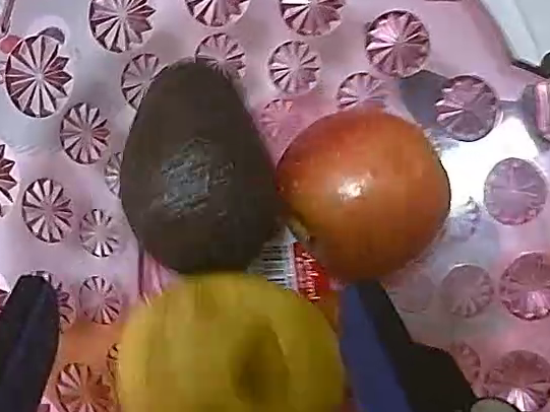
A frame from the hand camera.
Starting at the middle of the photo, does the path to the red apple head away from or towards the left border?
1: towards 2: away from
Answer:
2
When shrinking the frame from the left edge only, which survives the crop longest, the blurred yellow pear or the red apple?
1: the red apple 2: the blurred yellow pear
Answer:
1
